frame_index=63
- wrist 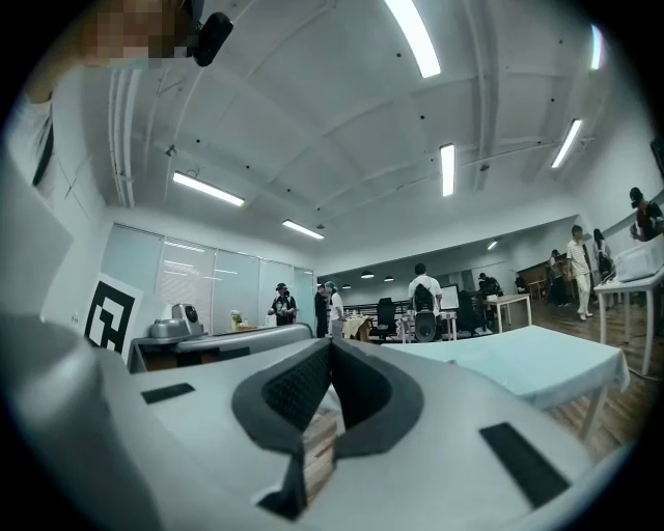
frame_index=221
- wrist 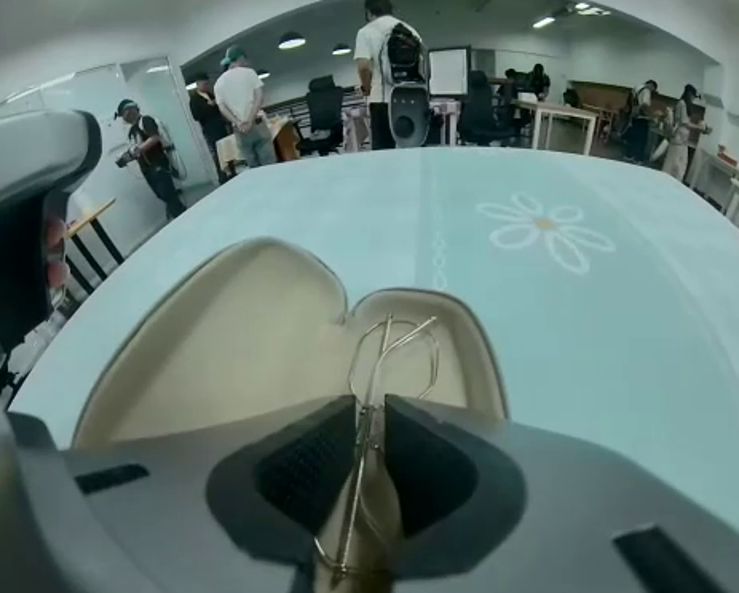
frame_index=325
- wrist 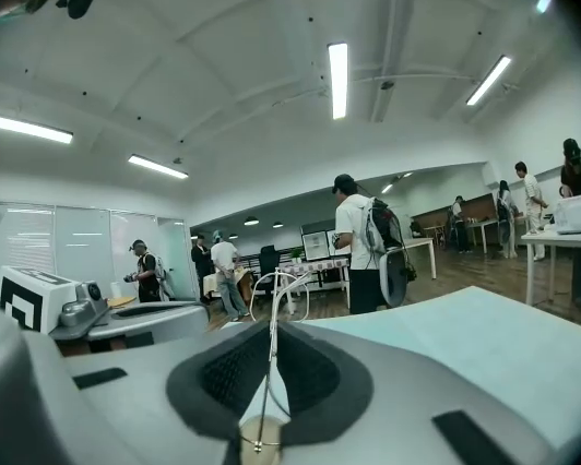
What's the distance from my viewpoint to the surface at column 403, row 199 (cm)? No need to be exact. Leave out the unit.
557

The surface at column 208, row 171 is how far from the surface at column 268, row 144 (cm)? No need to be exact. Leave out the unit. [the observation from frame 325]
177

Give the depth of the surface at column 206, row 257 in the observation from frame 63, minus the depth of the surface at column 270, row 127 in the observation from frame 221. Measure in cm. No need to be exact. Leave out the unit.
57

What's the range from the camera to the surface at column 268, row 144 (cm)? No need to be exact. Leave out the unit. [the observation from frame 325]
357

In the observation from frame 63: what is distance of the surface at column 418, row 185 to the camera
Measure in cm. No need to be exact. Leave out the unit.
321

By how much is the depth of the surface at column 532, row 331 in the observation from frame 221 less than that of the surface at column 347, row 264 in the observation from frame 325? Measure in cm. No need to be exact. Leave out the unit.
207

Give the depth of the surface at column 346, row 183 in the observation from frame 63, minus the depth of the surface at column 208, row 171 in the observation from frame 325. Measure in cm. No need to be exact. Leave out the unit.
-68

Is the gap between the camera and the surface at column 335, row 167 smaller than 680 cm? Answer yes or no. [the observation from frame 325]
Yes.

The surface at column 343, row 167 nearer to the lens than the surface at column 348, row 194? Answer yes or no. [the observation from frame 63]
Yes.

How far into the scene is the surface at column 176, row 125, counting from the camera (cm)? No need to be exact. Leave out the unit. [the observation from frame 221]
264

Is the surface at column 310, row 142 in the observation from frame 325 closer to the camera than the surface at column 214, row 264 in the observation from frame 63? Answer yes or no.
No.

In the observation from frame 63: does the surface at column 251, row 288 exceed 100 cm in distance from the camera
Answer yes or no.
Yes.

